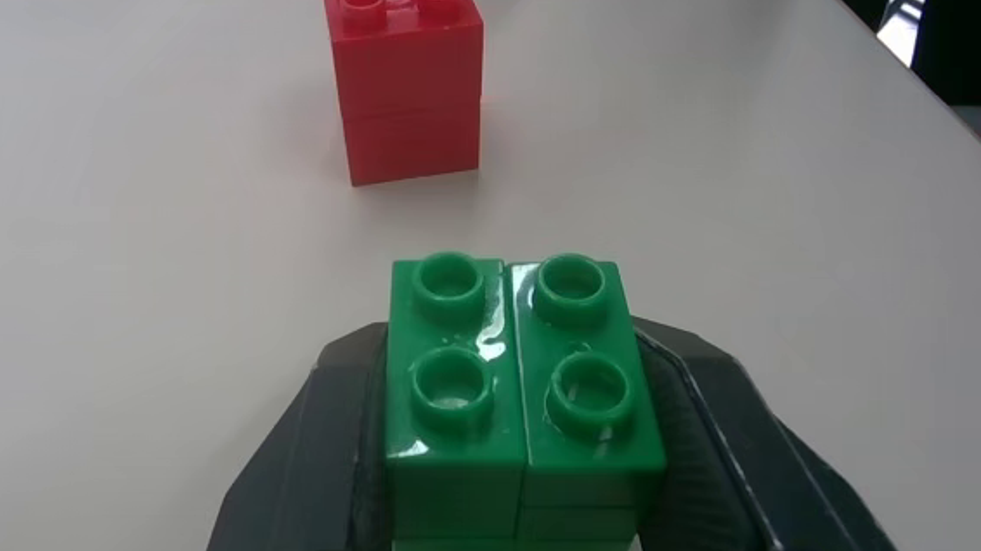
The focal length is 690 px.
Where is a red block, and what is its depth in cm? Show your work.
Position in the image: (404, 63)
Edge pixels: (336, 73), (483, 52)
Size in pixels = √((483 − 336)² + (73 − 52)²) = 148 px
Physical size ≈ 3.2 cm
Distance from the camera = focal length × physical size / size in pixels = 690 × 3.2 / 148 = 14.9 cm
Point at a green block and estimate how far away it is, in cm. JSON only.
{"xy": [510, 394], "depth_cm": 7.9}
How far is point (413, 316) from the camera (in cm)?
8.7
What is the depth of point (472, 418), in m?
0.07
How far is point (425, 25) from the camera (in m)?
0.14
